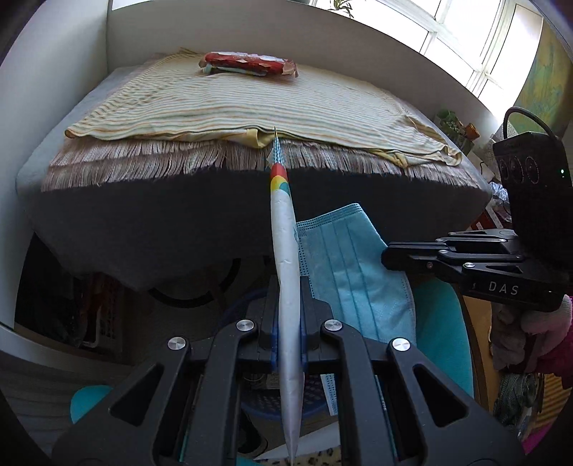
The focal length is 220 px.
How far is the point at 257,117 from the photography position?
0.635ft

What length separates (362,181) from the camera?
0.215 meters

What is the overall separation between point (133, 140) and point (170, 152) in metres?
0.049

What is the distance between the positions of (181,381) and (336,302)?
128 millimetres

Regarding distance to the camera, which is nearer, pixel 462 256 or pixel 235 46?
pixel 462 256

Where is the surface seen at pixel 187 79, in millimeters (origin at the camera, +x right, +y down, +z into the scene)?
(-149, -219, 249)

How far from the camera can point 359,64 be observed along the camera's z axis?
18.47 inches

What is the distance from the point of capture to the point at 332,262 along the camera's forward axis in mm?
165

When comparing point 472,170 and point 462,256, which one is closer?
point 462,256

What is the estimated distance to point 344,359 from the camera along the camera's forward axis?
5.9 centimetres

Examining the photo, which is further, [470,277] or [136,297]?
[136,297]

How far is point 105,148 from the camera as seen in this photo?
0.150 m

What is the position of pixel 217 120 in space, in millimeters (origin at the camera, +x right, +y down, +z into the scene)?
(-65, -98, 180)

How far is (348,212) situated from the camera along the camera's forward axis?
167mm

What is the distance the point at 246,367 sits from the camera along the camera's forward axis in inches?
2.66

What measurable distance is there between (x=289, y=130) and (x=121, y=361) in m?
0.779

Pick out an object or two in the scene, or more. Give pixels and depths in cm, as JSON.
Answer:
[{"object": "bed", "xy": [150, 219], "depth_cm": 19.6}, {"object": "striped sheet", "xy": [222, 108], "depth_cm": 19.2}]

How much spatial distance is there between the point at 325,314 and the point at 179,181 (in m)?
0.149
